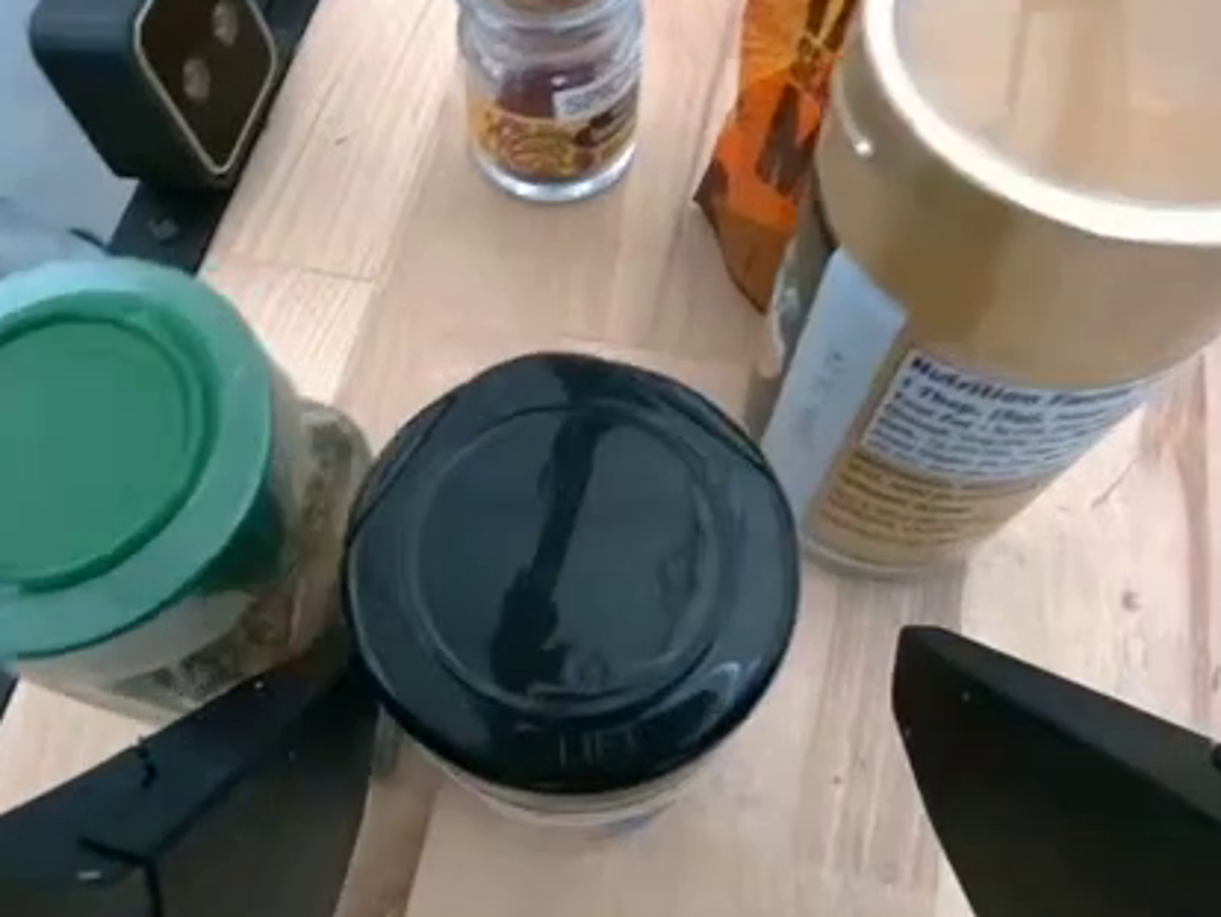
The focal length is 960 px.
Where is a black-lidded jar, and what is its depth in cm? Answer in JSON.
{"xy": [567, 567], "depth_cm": 8.9}
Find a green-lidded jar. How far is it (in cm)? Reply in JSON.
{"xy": [69, 496], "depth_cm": 9.4}
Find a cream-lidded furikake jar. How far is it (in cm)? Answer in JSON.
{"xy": [1113, 143], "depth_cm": 10.1}
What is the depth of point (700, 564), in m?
0.088
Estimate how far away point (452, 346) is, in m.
0.224
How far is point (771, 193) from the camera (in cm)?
19.3
